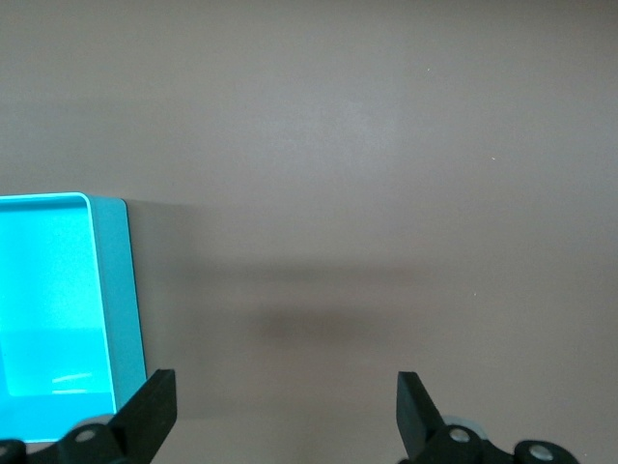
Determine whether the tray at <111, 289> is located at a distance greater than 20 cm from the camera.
yes
